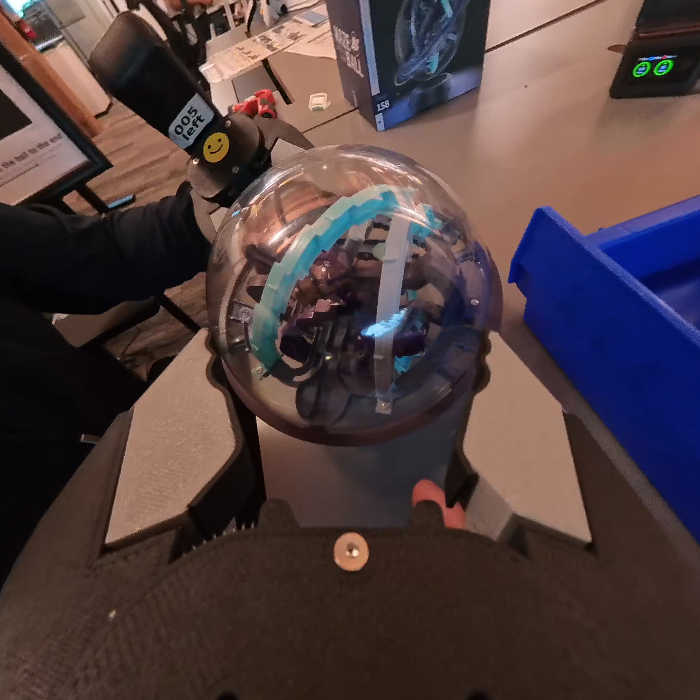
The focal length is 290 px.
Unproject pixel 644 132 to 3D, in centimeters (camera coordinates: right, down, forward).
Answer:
(30.9, -22.8, 30.8)

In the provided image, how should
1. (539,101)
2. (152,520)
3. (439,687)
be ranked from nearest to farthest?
(439,687) < (152,520) < (539,101)

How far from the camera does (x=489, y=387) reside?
93 millimetres

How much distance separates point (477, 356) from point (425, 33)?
0.48 meters

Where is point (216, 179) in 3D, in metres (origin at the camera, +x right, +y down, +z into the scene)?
(-0.111, -0.142, 0.245)

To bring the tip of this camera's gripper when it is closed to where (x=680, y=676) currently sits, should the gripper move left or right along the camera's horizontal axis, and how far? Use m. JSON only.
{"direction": "right", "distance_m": 0.046}

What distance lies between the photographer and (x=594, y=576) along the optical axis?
5.0 cm

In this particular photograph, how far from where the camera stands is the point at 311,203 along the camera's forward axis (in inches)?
4.94

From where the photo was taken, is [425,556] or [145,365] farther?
[145,365]

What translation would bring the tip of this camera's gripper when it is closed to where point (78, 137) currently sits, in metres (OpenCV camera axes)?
(-0.462, -0.347, 0.347)

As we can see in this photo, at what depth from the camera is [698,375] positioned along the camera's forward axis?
107mm

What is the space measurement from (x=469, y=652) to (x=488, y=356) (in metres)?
0.09

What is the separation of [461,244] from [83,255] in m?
0.42

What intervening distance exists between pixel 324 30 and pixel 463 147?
797 mm

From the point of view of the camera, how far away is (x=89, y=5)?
13.707 feet

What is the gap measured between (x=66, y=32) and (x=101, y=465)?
7.22 m

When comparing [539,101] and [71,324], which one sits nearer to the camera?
[539,101]

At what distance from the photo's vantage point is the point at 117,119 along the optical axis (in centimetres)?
406.3

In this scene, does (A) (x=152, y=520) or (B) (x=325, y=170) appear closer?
(A) (x=152, y=520)

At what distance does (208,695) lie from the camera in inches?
1.43

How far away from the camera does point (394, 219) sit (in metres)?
0.12

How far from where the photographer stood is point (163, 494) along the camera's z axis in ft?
0.20

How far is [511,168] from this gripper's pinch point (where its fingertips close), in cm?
31.8

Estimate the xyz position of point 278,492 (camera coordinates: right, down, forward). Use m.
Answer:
(-0.052, 0.102, 0.211)

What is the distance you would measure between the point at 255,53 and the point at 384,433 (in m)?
1.24

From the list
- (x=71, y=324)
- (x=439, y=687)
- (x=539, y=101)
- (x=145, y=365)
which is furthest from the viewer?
(x=145, y=365)

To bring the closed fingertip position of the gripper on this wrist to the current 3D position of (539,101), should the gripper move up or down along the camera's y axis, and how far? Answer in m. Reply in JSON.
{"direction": "up", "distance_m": 0.312}
